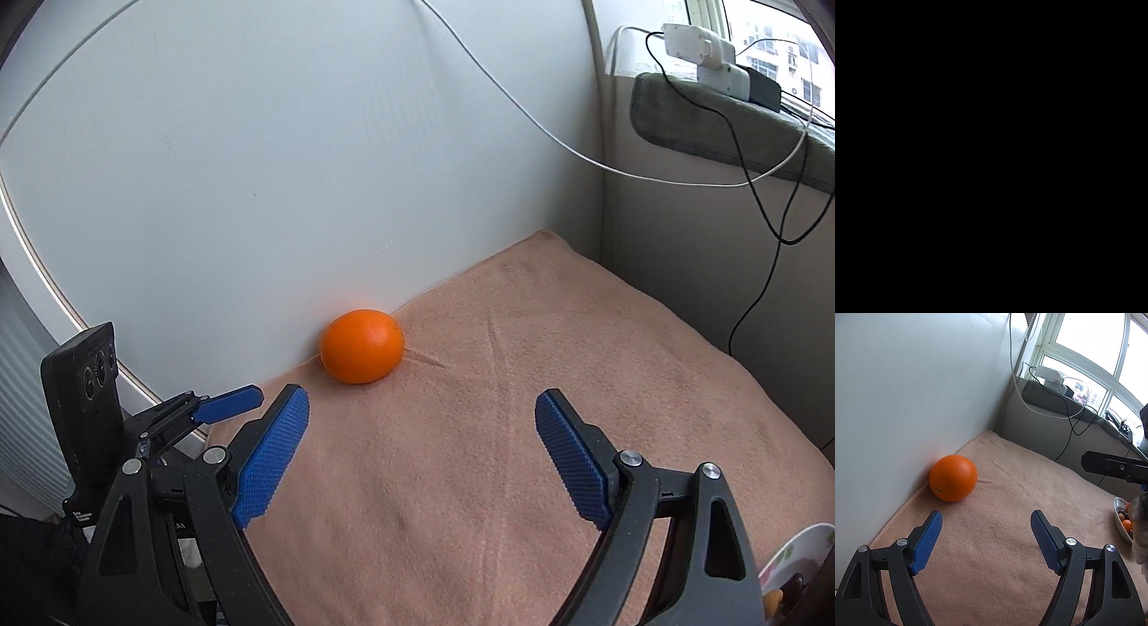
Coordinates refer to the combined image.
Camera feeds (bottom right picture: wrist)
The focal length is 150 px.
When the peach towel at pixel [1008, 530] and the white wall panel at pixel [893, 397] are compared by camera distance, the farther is the peach towel.
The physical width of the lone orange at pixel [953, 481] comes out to 6.4 cm.
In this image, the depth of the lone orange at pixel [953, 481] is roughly 18.7 cm.
